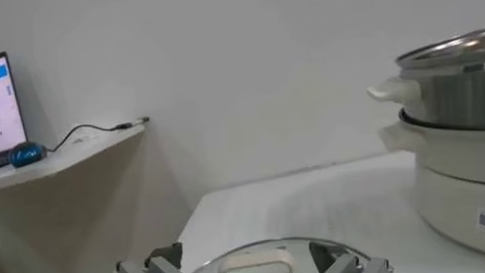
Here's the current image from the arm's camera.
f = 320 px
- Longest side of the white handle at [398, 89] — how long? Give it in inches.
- around 2in
